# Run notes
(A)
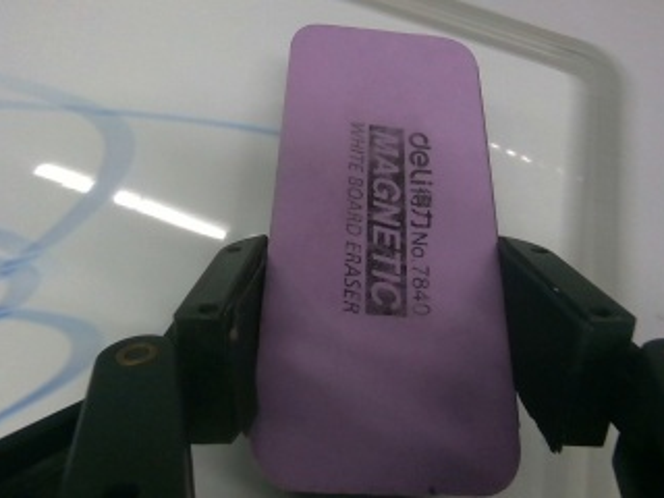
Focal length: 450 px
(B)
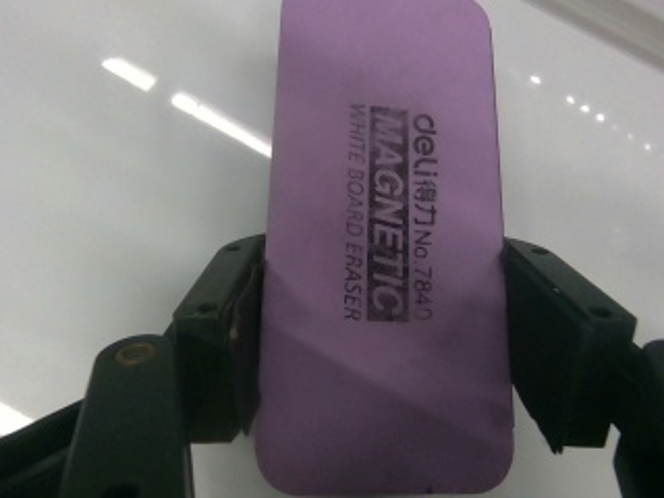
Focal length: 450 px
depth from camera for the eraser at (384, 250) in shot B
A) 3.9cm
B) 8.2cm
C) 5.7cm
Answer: B) 8.2cm
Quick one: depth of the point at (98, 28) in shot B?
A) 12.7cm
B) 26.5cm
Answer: A) 12.7cm
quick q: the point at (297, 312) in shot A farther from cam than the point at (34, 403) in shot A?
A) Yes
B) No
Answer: B) No
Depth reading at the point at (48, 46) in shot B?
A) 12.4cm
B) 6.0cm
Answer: A) 12.4cm
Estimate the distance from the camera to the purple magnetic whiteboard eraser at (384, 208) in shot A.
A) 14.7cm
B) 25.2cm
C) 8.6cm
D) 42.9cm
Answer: C) 8.6cm
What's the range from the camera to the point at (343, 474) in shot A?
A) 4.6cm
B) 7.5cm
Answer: B) 7.5cm
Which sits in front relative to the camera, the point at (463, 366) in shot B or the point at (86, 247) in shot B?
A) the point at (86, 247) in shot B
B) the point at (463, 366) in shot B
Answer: B) the point at (463, 366) in shot B
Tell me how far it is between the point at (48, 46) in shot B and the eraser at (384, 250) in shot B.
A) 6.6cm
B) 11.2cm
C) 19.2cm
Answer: B) 11.2cm
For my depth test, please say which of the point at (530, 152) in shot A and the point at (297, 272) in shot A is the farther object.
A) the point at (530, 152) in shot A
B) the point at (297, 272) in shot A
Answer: A) the point at (530, 152) in shot A
